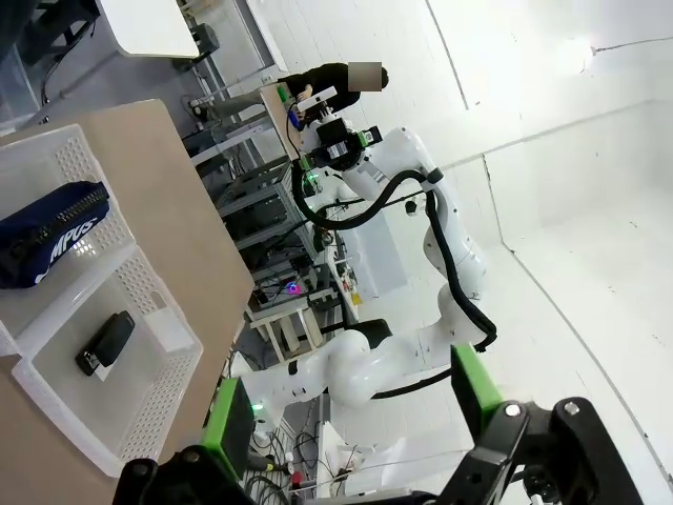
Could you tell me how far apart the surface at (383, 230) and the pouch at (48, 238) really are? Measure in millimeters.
Somewhere around 1986 mm.
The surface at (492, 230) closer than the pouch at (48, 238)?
No
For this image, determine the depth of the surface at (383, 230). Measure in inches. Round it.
Around 88 in.
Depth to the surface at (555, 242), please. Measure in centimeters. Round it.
It's about 346 cm away.
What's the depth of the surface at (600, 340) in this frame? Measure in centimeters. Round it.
I'd estimate 230 cm.
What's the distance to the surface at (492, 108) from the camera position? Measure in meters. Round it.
3.19 m from the camera.
